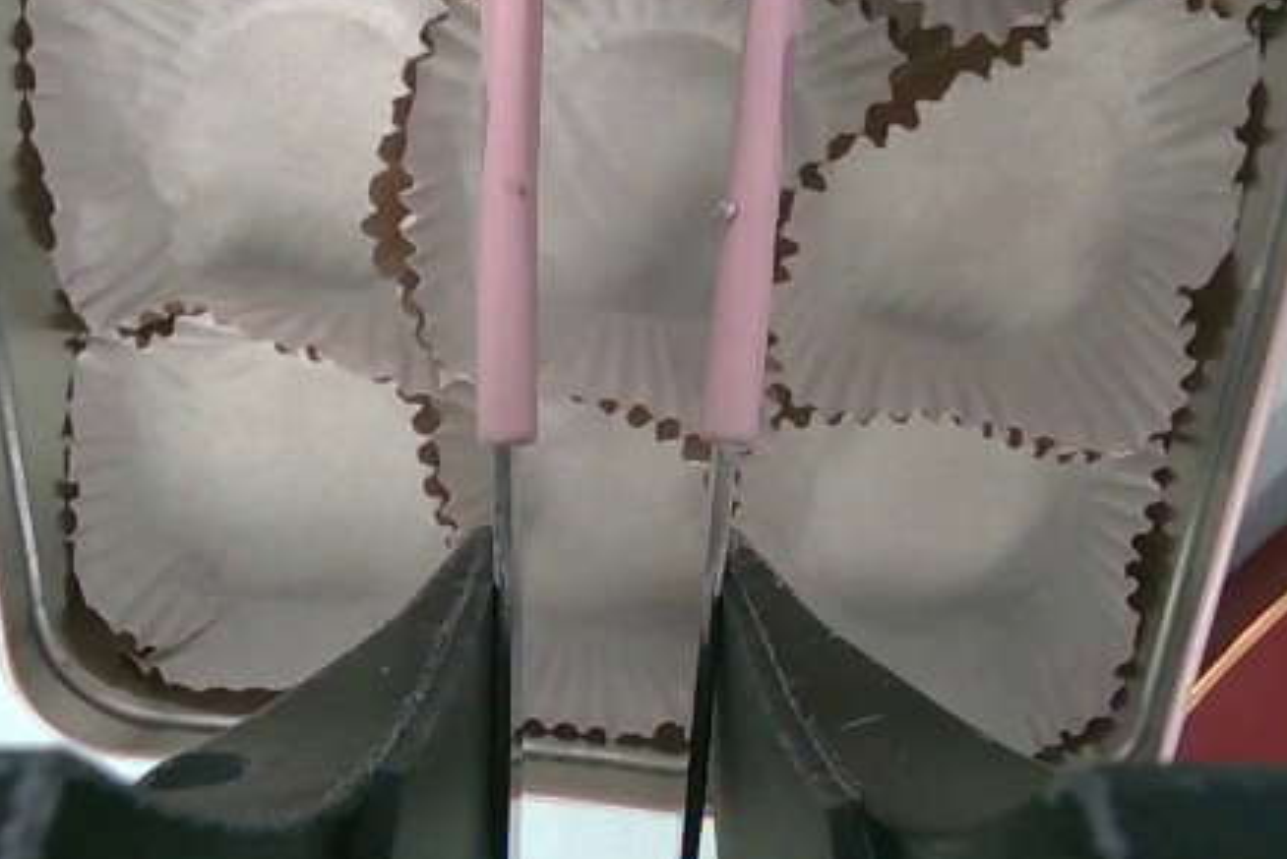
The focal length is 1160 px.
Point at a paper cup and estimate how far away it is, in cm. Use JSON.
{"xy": [996, 261], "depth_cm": 19.3}
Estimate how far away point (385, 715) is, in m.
0.08
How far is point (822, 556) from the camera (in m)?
0.21
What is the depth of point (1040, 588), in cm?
20.2
